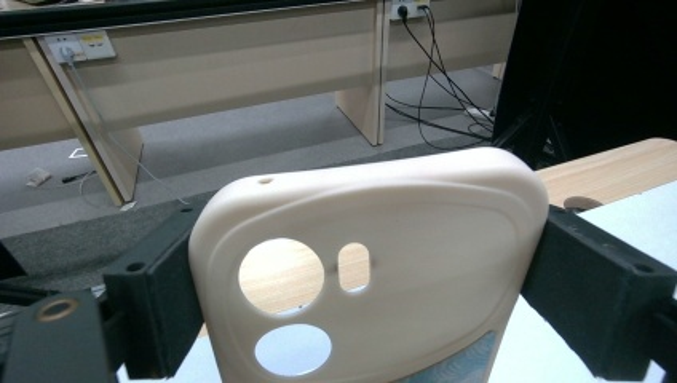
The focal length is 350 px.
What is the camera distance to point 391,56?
152.8cm

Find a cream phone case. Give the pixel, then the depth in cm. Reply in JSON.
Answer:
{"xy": [415, 232], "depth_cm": 7.6}

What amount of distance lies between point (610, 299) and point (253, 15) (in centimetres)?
141.6

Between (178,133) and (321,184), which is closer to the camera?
(321,184)

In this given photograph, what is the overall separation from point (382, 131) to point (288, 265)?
1.48m

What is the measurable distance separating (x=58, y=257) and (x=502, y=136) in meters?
1.76

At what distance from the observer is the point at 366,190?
71mm

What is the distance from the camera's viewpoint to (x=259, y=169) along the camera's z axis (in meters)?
1.67

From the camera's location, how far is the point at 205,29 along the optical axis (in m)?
1.23

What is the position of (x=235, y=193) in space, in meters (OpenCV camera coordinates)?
(-0.021, 0.000, 0.070)

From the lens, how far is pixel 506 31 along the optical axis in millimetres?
1650

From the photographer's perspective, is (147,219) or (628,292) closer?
(628,292)

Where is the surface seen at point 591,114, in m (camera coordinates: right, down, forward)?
(0.877, -0.270, 1.185)

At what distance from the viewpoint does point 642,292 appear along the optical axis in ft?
0.21

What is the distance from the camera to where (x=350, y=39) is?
4.718 ft

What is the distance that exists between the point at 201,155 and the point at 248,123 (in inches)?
15.05

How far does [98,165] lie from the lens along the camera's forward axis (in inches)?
52.91

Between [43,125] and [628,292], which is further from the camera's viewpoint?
[43,125]
